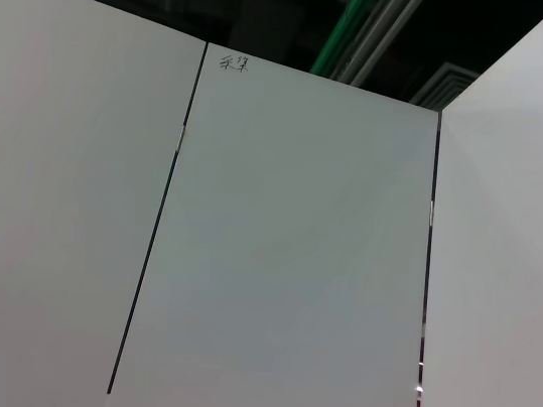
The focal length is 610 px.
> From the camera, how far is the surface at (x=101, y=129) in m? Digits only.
0.808
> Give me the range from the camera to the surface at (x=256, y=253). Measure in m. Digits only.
0.811
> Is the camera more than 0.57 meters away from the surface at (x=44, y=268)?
Yes.
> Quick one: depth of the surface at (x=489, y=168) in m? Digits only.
0.834
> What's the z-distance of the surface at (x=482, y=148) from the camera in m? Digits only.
0.866
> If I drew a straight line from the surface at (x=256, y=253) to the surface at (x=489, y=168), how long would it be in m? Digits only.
0.336
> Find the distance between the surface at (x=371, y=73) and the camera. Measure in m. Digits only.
2.621
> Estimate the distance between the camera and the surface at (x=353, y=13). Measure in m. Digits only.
2.431
